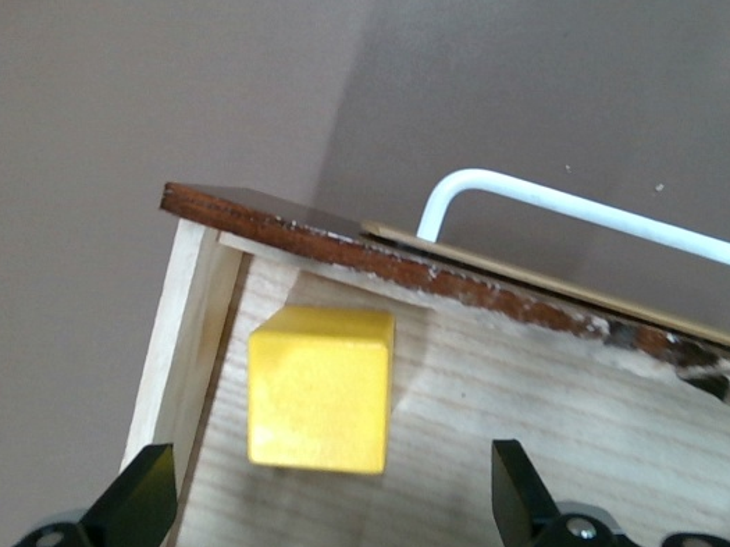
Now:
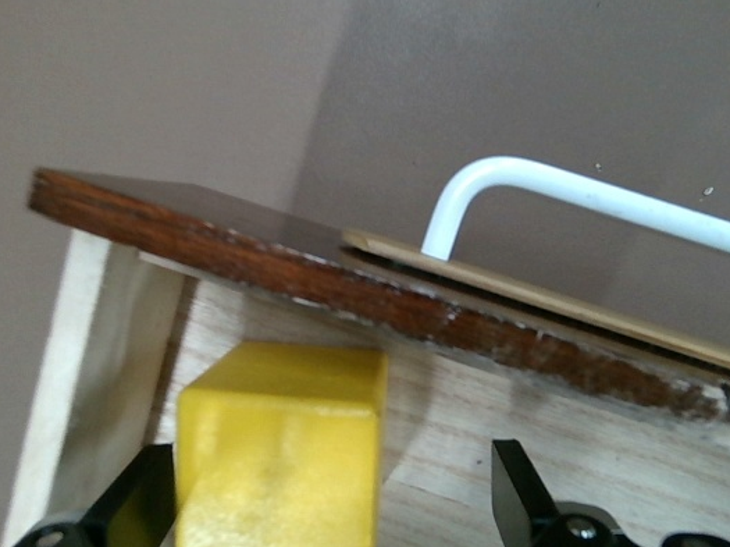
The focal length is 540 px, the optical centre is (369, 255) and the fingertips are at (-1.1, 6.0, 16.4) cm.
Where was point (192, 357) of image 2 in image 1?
[247, 318]
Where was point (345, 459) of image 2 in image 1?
[365, 377]
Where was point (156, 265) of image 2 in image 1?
[229, 247]
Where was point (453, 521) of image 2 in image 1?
[444, 440]
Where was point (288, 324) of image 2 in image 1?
[320, 293]
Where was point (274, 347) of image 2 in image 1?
[310, 308]
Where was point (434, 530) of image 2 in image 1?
[430, 448]
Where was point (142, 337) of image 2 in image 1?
[214, 302]
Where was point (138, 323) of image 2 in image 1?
[213, 291]
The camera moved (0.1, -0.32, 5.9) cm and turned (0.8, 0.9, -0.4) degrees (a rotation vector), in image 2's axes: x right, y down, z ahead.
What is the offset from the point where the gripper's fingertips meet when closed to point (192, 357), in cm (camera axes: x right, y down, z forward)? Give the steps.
Same point in image 1: (247, 318)
Lens distortion: small
Without the rotation = (247, 318) rotated by (-0.8, -0.9, 0.4) degrees = (237, 325)
Parallax in x = 237 - 192 = 45 px
Pixels from centre = 237 - 369 = -132 px
Depth = (focal length * move right - pixels from centre * move ahead) / parallax = (540 * 0.1 - (-132) * 5.9) / 45 = (54 - (-778.8)) / 45 = 832.8 / 45 = 18.5 cm
Right of the camera = (x - centre x) * depth / focal length = (192 - 369) * 18.5 / 540 = -6.1 cm
Down from the camera = (y - centre y) * depth / focal length = (357 - 255) * 18.5 / 540 = 3.5 cm
From the fingertips = (right, down, depth) - fingertips = (-6.1, 3.5, 18.5) - (-1.1, 6.0, 16.4) = (-5.0, -2.5, 2.1) cm
Between the fingers? no
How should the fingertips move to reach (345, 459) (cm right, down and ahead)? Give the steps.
Same point in image 1: (365, 377)
Lens distortion: small
Without the rotation = (365, 377) rotated by (-0.8, -0.9, 0.4) degrees = (356, 385)
Parallax in y = 385 - 459 = -74 px
Pixels from centre = 385 - 255 = 130 px
Depth = (focal length * move down - pixels from centre * move ahead) / parallax = (540 * (-0.32) - 130 * 5.9) / (-74) = (-172.8 - 767) / (-74) = -939.8 / (-74) = 12.7 cm
Right of the camera = (x - centre x) * depth / focal length = (345 - 369) * 12.7 / 540 = -0.6 cm
Down from the camera = (y - centre y) * depth / focal length = (459 - 255) * 12.7 / 540 = 4.8 cm
From the fingertips = (right, down, depth) - fingertips = (-0.6, 4.8, 12.7) - (-1.1, 6.0, 16.4) = (0.5, -1.2, -3.7) cm
Between the fingers? maybe
